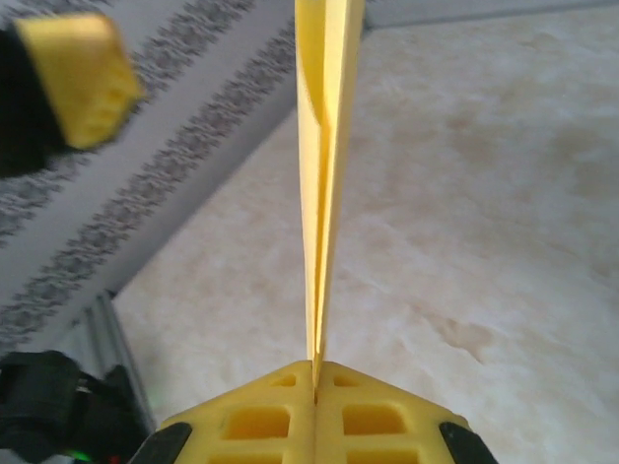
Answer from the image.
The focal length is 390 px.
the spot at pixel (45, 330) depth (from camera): 665 millimeters.
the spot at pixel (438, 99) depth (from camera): 518 millimeters.
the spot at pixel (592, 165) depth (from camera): 341 millimeters.
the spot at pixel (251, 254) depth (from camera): 531 millimeters.
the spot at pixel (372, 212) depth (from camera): 456 millimeters.
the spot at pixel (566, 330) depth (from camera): 275 millimeters.
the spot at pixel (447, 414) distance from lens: 66 millimeters.
